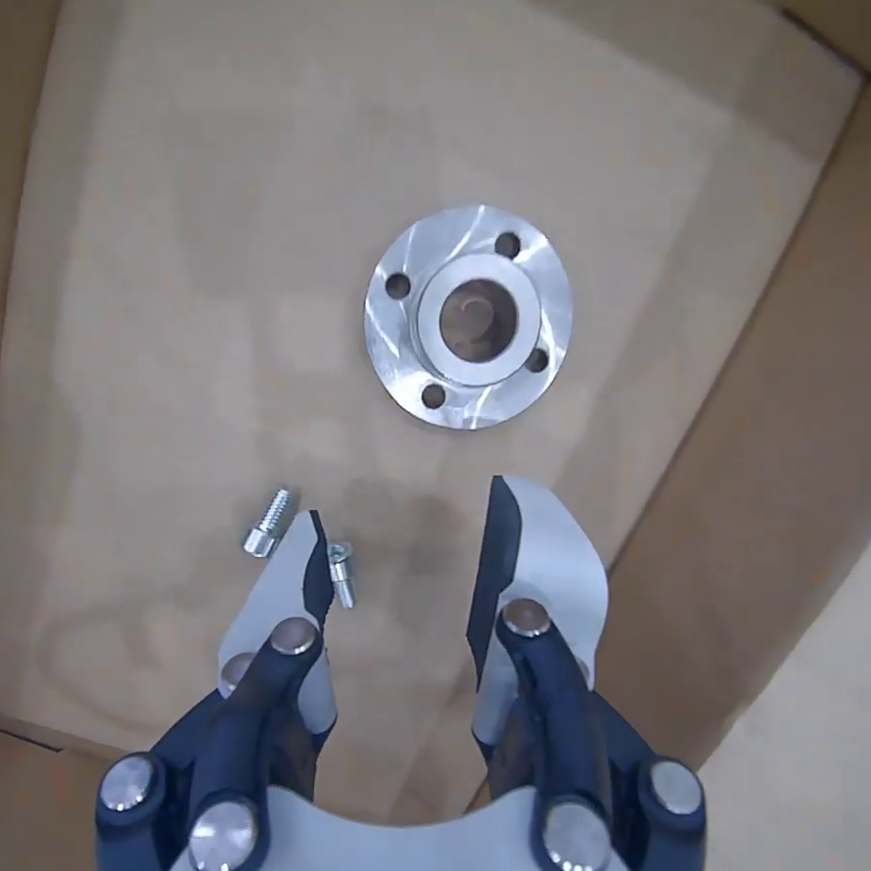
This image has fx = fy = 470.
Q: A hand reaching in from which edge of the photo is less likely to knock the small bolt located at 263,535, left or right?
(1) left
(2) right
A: 2
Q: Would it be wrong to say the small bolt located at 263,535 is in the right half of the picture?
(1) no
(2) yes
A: 2
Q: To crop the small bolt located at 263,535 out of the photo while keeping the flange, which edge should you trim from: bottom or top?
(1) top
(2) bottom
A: 2
